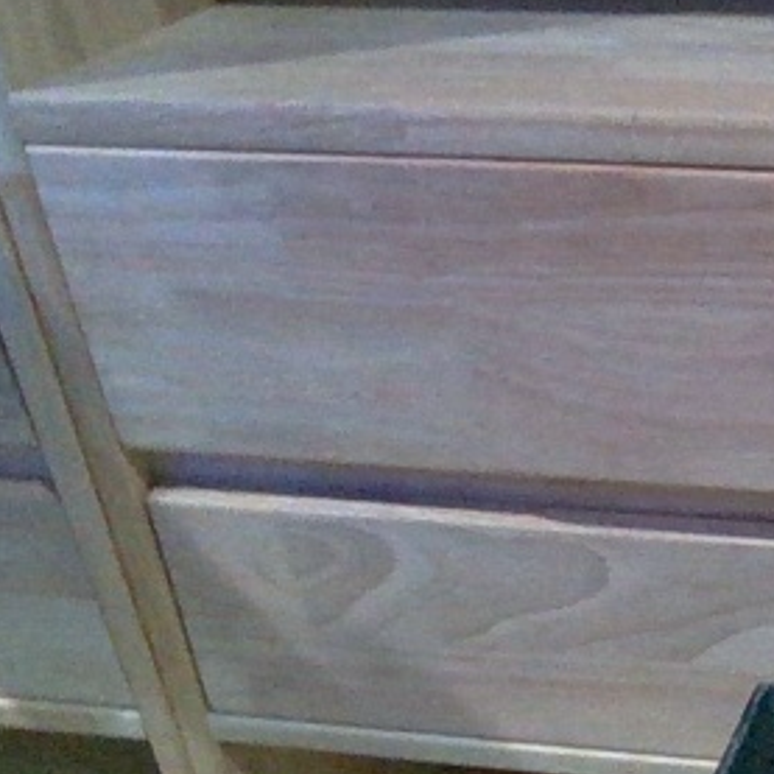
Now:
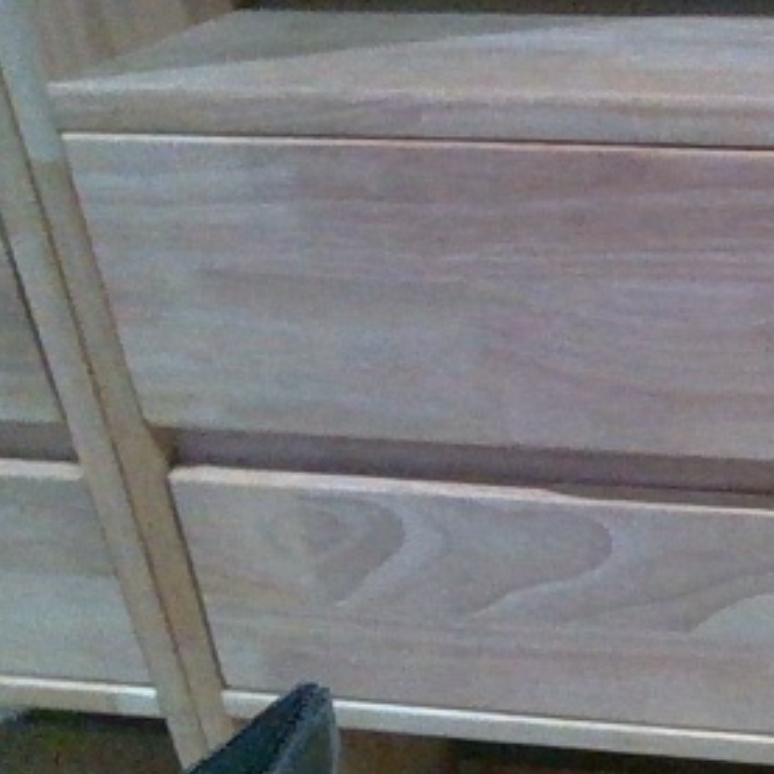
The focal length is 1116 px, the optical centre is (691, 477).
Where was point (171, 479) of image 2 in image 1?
[150, 501]
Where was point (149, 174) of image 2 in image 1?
[119, 190]
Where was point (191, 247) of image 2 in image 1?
[165, 266]
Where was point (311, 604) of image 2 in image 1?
[297, 629]
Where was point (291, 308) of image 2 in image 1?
[272, 330]
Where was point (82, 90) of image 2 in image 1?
[46, 102]
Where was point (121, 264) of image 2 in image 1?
[92, 282]
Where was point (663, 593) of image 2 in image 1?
[663, 623]
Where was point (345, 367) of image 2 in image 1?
[329, 391]
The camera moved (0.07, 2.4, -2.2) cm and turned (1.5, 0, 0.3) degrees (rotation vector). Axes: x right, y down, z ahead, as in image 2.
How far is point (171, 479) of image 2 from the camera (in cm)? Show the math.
Match in image 1: (150, 501)
Lens distortion: small
Without the rotation = (150, 501) rotated by (-1.5, 0, -0.3) degrees = (150, 533)
Disparity in y = 533 - 479 = 54 px
Pixels from centre = 533 - 477 = 56 px
Depth = (focal length * move down - pixels from centre * move ahead) / disparity = (1116 * 2.4 - 56 * (-2.2)) / 54 = (2678.4 - (-123.2)) / 54 = 2801.6 / 54 = 51.9 cm
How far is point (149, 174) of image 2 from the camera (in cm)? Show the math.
Match in image 1: (119, 190)
Lens distortion: small
Without the rotation = (119, 190) rotated by (-1.5, 0, -0.3) degrees = (121, 224)
Disparity in y = 224 - 174 = 50 px
Pixels from centre = 224 - 477 = -253 px
Depth = (focal length * move down - pixels from centre * move ahead) / disparity = (1116 * 2.4 - (-253) * (-2.2)) / 50 = (2678.4 - 556.6) / 50 = 2121.8 / 50 = 42.4 cm
